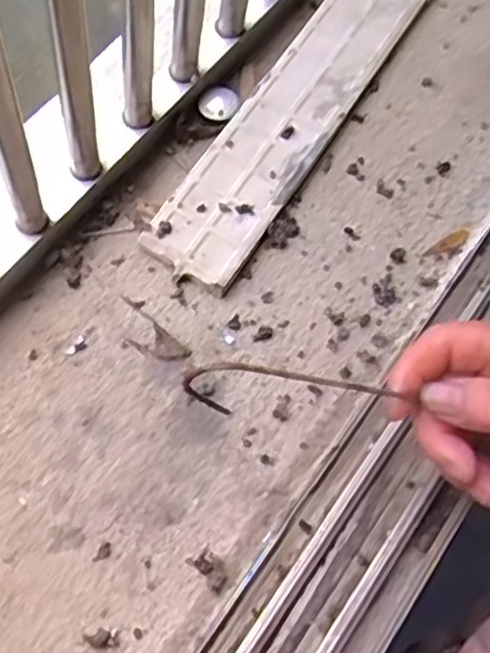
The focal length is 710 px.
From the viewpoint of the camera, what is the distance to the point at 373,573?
1.183 ft

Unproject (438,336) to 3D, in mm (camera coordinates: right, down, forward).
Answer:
(84, 4, 319)

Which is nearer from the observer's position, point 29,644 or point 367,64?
point 29,644

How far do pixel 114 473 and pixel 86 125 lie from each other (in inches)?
7.75

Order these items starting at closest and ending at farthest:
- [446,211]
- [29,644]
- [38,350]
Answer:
[29,644] < [38,350] < [446,211]

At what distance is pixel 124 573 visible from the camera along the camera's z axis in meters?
0.377

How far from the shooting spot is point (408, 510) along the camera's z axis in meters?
0.372

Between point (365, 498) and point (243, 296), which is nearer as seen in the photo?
point (365, 498)

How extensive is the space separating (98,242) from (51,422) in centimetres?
12.1

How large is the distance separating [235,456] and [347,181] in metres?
0.199

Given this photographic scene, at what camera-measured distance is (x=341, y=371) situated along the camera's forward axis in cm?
42.9

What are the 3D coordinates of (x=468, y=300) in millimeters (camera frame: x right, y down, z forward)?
(135, -16, 442)

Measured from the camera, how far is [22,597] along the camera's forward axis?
368 millimetres

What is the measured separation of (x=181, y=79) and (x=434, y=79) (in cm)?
17.9

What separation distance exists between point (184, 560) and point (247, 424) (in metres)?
0.082

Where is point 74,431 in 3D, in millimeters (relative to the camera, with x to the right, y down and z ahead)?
(-98, 60, 404)

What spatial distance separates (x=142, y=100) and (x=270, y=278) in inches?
5.35

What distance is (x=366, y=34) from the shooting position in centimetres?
50.8

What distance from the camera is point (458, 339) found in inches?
12.52

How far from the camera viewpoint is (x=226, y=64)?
0.494m

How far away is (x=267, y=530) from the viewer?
1.294 feet

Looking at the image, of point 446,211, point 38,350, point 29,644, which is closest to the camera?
point 29,644

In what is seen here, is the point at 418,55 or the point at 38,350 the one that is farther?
the point at 418,55
